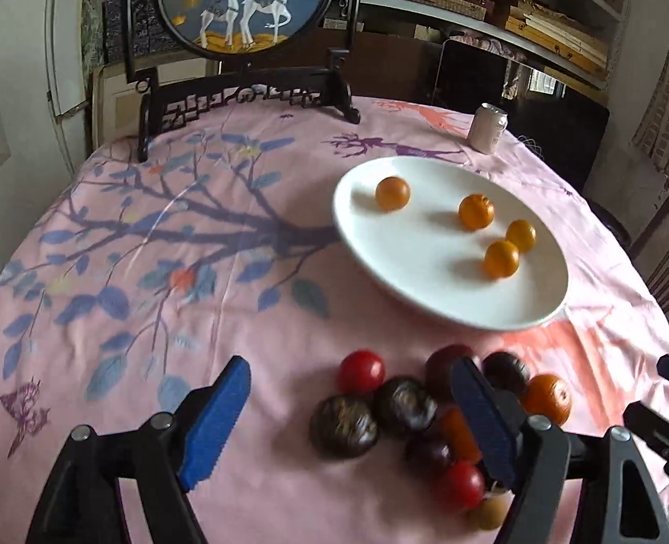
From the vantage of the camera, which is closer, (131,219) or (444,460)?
(444,460)

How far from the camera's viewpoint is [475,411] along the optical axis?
0.285 feet

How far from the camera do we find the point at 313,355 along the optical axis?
0.696ft

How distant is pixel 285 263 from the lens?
26.9 cm

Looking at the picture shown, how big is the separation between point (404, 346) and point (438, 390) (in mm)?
50

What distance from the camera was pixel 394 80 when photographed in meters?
1.055

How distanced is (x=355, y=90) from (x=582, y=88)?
44.85 inches

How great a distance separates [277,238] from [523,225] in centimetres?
25.9

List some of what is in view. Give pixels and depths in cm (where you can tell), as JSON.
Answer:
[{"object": "pale drink can", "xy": [487, 127], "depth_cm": 47.9}, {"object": "white plate", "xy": [400, 279]}, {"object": "black stand", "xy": [248, 1]}]

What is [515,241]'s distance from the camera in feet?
0.963

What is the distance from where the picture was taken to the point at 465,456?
5.83 inches

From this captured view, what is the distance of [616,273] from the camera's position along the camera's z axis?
12.13 inches

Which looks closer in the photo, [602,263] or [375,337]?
[375,337]

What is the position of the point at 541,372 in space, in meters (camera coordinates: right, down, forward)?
(0.176, 0.086, 0.213)

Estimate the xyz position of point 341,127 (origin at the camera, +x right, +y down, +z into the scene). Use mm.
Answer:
(10, -251, 500)

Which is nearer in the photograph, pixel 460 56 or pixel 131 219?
pixel 131 219

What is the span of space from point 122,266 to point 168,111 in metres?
0.328

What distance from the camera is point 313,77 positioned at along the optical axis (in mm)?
501
